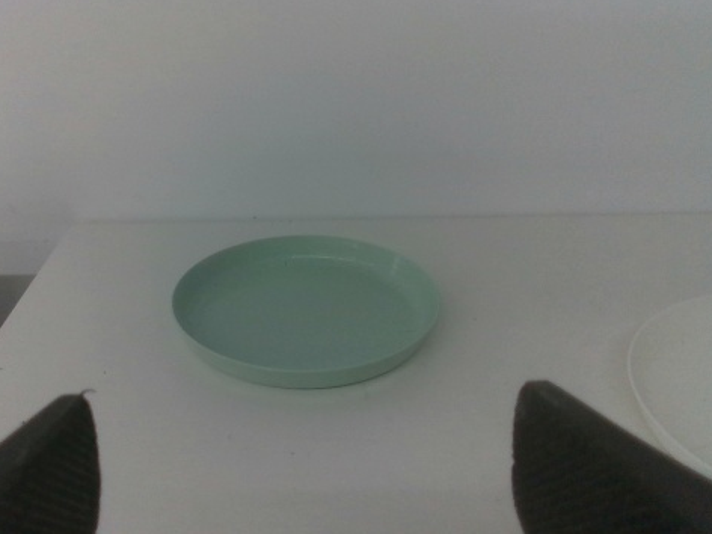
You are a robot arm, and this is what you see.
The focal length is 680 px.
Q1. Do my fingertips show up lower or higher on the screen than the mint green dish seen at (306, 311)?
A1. lower

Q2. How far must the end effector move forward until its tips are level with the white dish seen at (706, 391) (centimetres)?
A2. around 23.5 centimetres

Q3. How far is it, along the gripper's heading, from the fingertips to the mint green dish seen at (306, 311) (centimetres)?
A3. around 33.3 centimetres

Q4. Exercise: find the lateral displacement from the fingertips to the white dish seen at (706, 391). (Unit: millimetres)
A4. 239 millimetres right

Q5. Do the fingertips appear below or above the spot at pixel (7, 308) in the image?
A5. below

